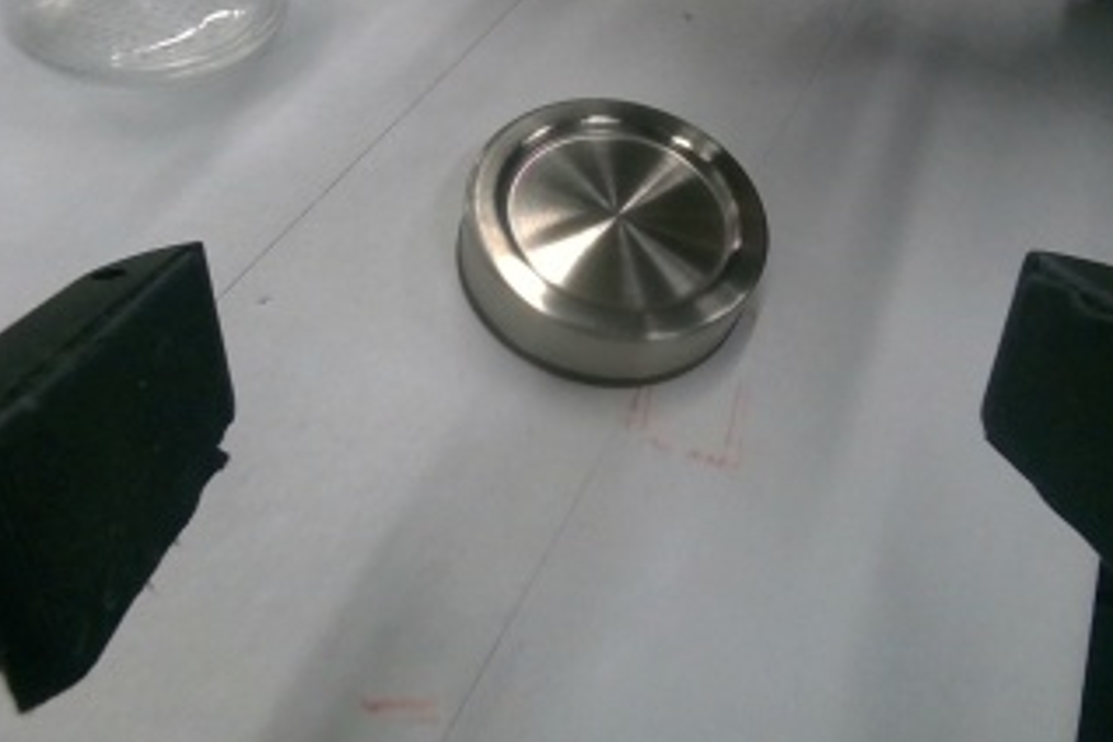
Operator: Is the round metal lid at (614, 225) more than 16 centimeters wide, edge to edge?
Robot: no
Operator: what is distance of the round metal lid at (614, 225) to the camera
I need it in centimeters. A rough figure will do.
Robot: ~17 centimeters
